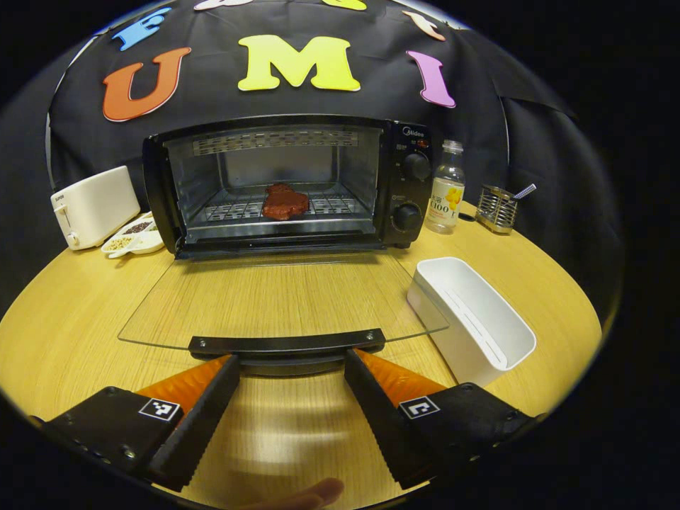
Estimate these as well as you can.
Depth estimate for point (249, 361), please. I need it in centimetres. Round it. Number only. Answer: 13
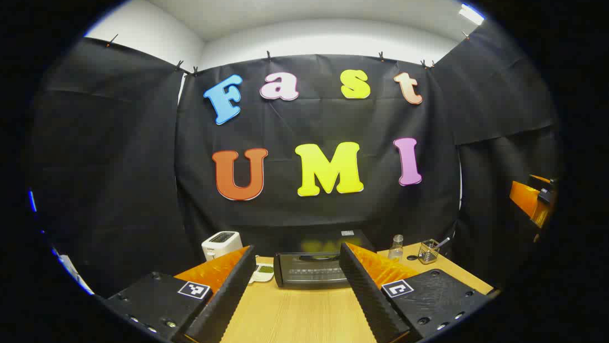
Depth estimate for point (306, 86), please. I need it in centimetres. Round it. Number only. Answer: 92
